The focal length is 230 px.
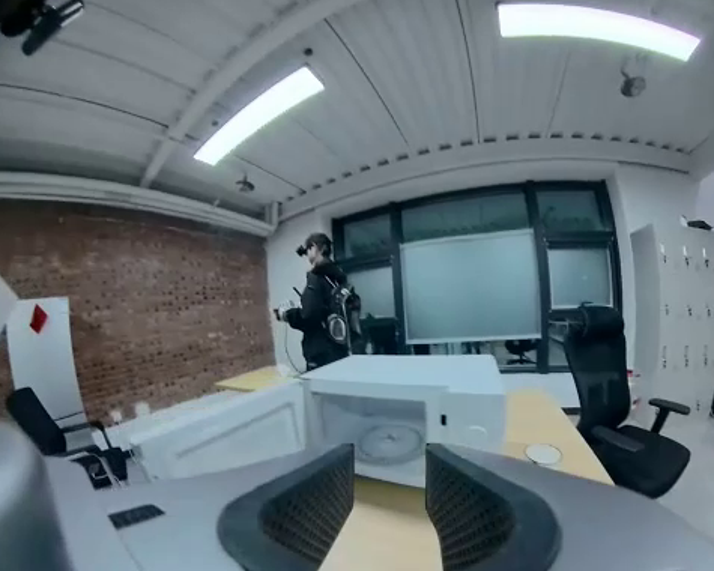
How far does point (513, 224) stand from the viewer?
7.820 feet

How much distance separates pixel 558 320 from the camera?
6.364 feet

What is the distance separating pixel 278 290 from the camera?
3.469 m

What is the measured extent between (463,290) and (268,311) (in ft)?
9.383

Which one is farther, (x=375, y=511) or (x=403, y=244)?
(x=403, y=244)

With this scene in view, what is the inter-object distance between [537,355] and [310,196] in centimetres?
355.9

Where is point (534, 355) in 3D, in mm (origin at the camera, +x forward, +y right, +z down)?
(2094, 2079, 750)

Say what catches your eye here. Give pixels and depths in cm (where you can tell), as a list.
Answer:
- microwave (396, 406): 64.9 cm
- black office chair (621, 406)
- round turntable (396, 442): 51.7 cm

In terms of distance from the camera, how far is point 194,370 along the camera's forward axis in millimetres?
2383

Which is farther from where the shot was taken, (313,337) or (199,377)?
(199,377)

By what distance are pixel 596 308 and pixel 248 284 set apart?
3.747m

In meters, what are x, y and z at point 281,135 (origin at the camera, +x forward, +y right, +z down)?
(2.088, -0.745, -1.460)

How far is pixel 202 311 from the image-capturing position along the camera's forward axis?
8.583ft

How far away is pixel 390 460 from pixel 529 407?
0.643 m

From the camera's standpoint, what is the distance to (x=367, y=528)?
0.921ft

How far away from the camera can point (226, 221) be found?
2.792 m

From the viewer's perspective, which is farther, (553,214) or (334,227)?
(334,227)

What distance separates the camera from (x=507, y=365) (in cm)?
223.2
